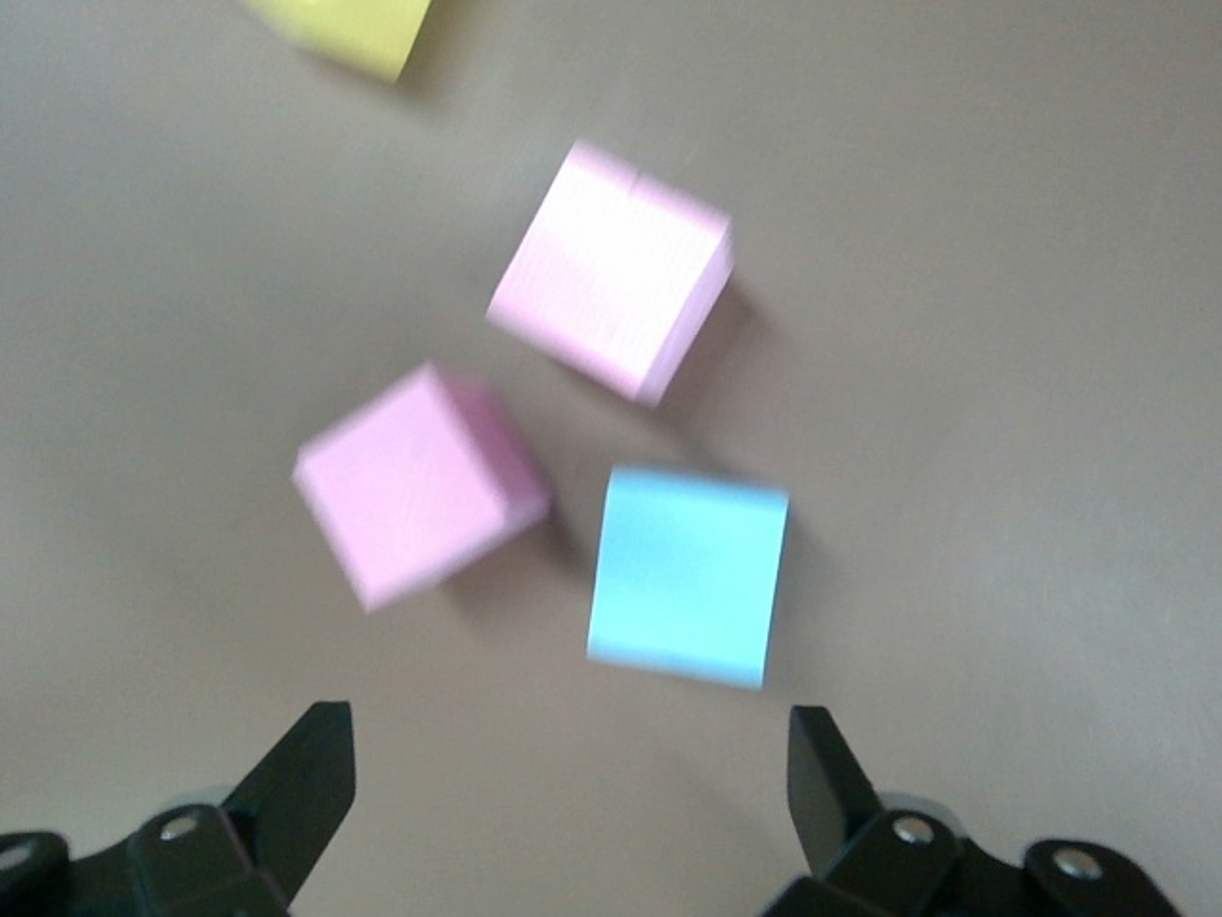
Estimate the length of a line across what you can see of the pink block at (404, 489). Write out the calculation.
True size ≈ 8.7 cm
Endpoints: (327, 536), (512, 425)
Apparent size = √((512 − 327)² + (536 − 425)²) = 216 px
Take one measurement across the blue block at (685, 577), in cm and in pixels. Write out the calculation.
True size ≈ 5.9 cm
Endpoints: (597, 564), (776, 591)
Apparent size = √((776 − 597)² + (591 − 564)²) = 181 px
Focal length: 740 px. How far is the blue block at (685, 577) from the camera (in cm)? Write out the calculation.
Distance from the camera = focal length × true size ÷ apparent size = 740 × 5.9 ÷ 181 = 24.1 cm
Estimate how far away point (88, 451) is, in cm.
36.4
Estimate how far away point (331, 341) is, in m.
0.336
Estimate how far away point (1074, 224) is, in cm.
27.3
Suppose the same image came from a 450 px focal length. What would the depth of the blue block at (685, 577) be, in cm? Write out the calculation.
Distance from the camera = focal length × true size ÷ apparent size = 450 × 5.9 ÷ 181 = 14.7 cm
